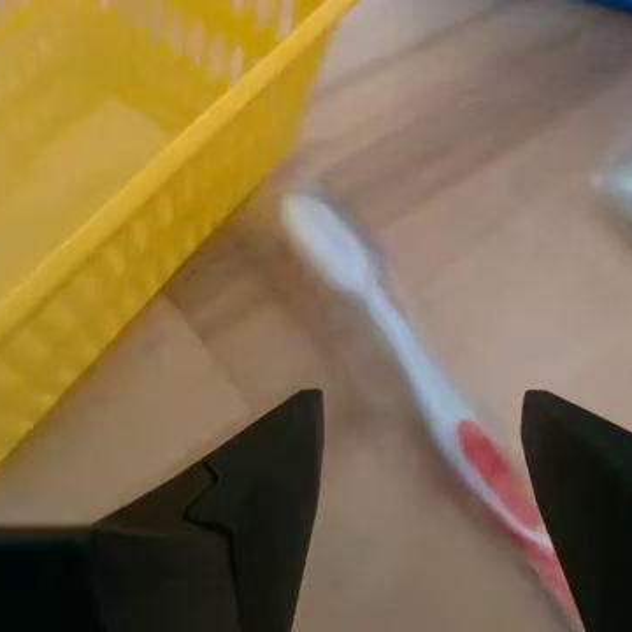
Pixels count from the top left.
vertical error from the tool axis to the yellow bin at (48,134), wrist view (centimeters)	up: 5
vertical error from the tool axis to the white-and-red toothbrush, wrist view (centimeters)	up: 2
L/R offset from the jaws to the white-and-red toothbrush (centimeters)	left: 2
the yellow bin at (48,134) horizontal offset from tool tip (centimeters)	left: 10
